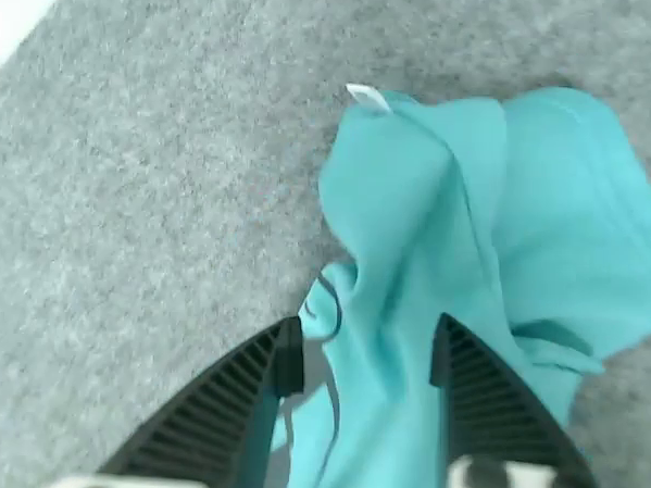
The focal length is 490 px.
[request] How far does point (628, 124) lie from the point of view of this shot?
[reply] 208 millimetres
[request] How far into the scene is point (9, 79), counting from the camera?
[reply] 287 millimetres
[request] Estimate the camera's range to point (454, 390).
[reply] 99 millimetres
